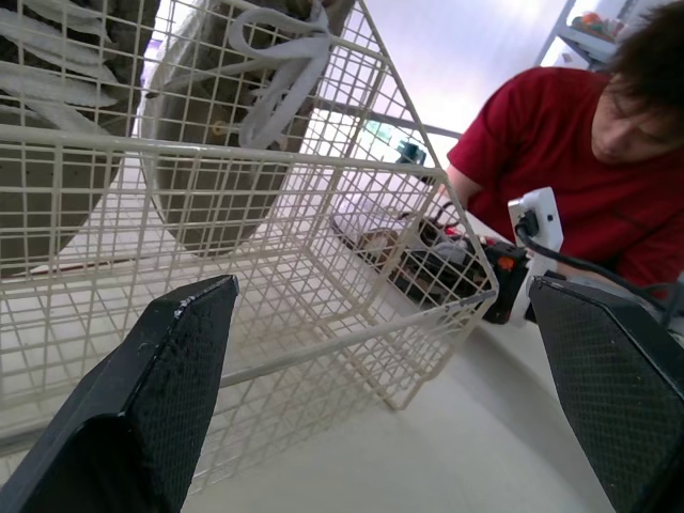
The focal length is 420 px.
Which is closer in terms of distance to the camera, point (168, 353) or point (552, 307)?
point (168, 353)

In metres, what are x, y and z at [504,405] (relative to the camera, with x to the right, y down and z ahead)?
(0.132, 0.122, 0.346)

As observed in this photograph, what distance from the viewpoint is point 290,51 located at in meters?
0.193

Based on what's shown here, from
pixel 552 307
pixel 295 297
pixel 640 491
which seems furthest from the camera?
pixel 295 297

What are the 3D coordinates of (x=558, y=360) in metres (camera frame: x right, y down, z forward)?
(0.045, 0.022, 0.089)

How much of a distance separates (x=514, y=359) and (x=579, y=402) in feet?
1.168

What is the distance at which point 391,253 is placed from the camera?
0.960 ft

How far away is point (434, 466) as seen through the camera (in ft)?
0.871

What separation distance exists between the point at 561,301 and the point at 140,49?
19.2cm

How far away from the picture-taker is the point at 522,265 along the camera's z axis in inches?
15.59

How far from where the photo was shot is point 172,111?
8.54 inches

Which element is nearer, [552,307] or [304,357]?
[552,307]

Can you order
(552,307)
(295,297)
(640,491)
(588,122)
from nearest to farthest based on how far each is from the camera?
(640,491), (552,307), (295,297), (588,122)

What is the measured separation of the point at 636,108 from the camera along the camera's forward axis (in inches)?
26.52

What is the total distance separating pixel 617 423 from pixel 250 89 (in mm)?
212

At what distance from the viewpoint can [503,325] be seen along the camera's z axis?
1.515 feet

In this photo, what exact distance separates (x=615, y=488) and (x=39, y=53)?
215mm

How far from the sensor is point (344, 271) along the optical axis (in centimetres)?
31.9

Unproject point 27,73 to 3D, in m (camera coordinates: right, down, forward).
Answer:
(-0.120, -0.069, 0.158)

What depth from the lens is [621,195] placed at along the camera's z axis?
829 mm

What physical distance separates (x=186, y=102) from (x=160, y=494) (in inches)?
7.70

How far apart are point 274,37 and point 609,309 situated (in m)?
0.197

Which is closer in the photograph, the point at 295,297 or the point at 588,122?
the point at 295,297
